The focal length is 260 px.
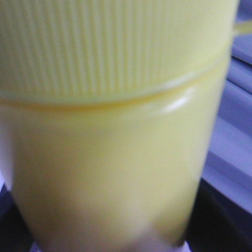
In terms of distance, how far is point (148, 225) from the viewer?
72 mm

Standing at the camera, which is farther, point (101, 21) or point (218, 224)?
point (218, 224)

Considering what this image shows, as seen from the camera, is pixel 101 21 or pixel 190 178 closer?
pixel 101 21

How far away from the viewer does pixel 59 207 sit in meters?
0.062

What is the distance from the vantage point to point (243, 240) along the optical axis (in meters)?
0.064

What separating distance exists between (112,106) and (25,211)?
4.1 centimetres

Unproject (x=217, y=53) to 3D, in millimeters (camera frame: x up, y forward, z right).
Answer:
(17, 62, 22)

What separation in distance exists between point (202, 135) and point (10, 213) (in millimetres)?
58

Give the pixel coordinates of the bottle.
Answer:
[96,131]

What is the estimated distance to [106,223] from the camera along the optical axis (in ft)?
0.209

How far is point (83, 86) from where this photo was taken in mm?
51

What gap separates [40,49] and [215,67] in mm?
43

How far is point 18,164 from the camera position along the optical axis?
0.060 meters

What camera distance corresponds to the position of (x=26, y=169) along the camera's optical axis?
0.060m

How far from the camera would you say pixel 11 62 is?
49 millimetres

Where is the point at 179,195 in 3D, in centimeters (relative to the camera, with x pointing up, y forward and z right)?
(-1.9, 7.2, 1.4)
